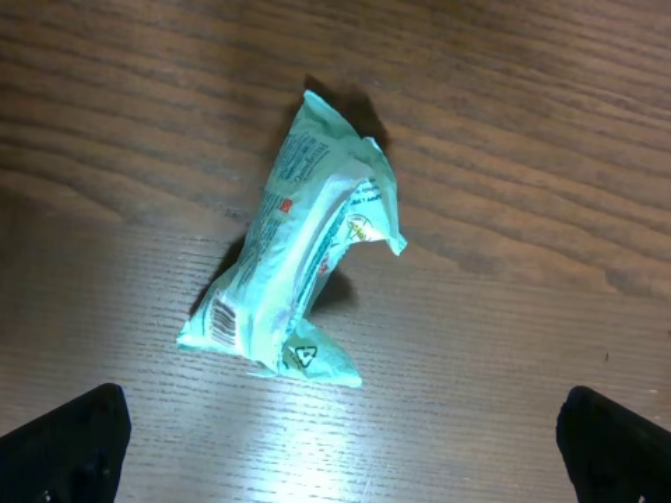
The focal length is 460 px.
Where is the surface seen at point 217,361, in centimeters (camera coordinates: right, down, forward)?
(-5.9, 5.5, 22.6)

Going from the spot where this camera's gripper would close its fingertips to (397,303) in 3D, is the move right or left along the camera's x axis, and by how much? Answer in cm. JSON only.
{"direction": "right", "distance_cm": 3.1}

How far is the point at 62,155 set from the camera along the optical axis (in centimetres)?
19.9

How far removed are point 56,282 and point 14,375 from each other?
0.053 metres

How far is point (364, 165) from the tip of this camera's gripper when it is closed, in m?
0.101

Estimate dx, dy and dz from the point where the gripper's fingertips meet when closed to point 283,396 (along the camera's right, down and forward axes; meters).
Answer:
(-0.027, 0.040, 0.138)

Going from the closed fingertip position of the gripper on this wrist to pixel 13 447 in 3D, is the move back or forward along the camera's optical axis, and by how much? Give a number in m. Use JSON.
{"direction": "back", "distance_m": 0.027}

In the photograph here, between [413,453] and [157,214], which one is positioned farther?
[413,453]

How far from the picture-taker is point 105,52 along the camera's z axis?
191 mm

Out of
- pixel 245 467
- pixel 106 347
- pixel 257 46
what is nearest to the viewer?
pixel 257 46

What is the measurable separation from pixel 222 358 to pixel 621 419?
184 mm

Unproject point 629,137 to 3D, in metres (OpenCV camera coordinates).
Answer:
(0.143, -0.056, 0.217)

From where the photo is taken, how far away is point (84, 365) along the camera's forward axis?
0.725 ft

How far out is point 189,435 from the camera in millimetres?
234

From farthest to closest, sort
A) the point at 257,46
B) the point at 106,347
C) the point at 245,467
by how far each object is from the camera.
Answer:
the point at 245,467
the point at 106,347
the point at 257,46

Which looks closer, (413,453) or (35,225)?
(35,225)

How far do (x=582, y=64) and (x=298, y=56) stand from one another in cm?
13.1

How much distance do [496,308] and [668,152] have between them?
114 mm

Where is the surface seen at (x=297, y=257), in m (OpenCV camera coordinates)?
(-0.014, 0.002, 0.170)

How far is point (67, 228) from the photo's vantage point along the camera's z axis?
206 mm

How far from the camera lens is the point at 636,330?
24.2 cm

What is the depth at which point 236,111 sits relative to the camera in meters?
0.200

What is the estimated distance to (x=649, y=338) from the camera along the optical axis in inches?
9.58

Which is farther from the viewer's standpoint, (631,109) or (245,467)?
(245,467)

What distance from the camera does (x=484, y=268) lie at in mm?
227

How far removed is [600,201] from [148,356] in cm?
23.6

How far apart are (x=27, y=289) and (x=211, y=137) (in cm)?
11.2
